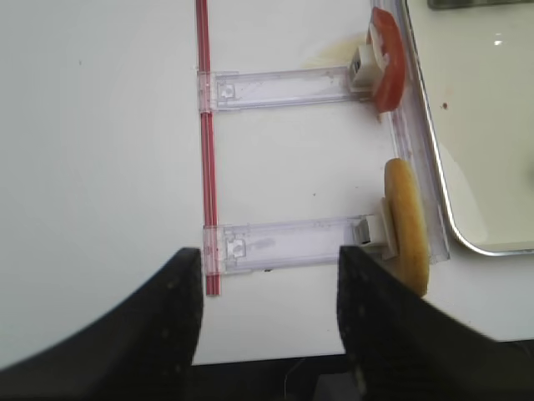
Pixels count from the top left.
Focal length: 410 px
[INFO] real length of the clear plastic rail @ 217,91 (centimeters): 13.5
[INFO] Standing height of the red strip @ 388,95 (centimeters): 6.0
